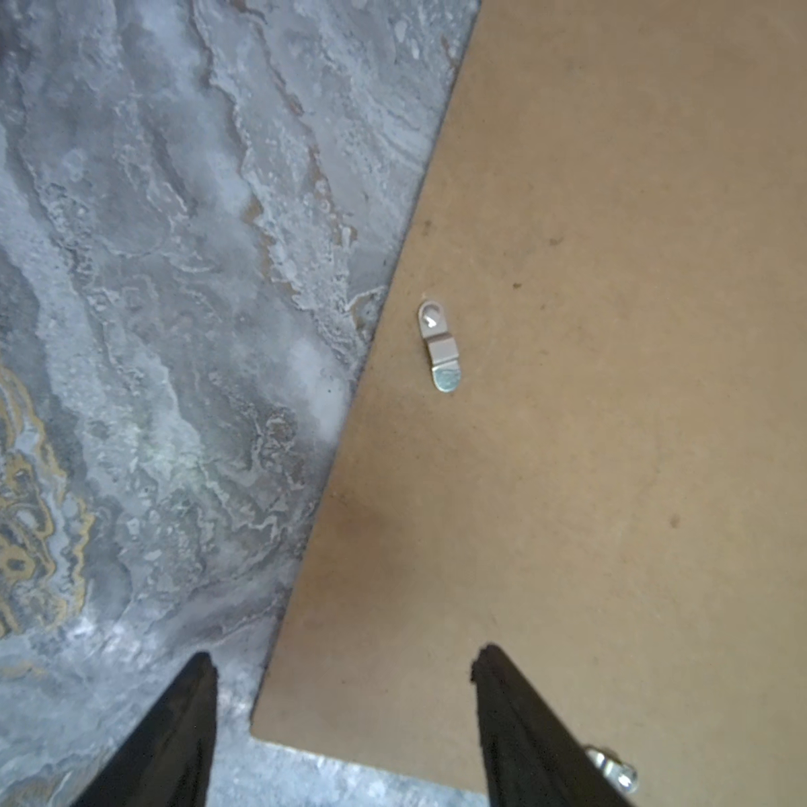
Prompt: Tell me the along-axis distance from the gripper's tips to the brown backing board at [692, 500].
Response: 0.054 m

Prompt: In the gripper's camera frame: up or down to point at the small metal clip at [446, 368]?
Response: up

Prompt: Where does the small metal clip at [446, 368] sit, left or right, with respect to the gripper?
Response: right

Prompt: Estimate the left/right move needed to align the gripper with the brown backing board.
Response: right: 0.111 m

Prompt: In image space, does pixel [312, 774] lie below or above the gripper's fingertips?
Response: below

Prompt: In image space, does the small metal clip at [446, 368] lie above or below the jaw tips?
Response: above

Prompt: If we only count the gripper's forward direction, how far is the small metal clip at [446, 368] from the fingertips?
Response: 0.057 m

